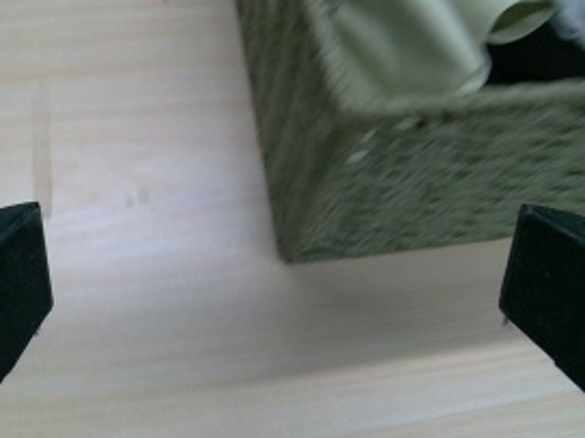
Prompt: The spot at pixel (181, 112) is less than 40 cm from camera, true?
Response: Yes

Prompt: Let me know the depth of the spot at pixel (360, 213). Tell me briefly.
Response: Depth: 19.4 cm.

Prompt: Is the spot at pixel (48, 170) at less than 50 cm from the camera?
Response: Yes

Prompt: Of the spot at pixel (54, 366) and the spot at pixel (39, 108), which lies nearer to the camera? Tell me briefly.
Response: I'd say the spot at pixel (54, 366).

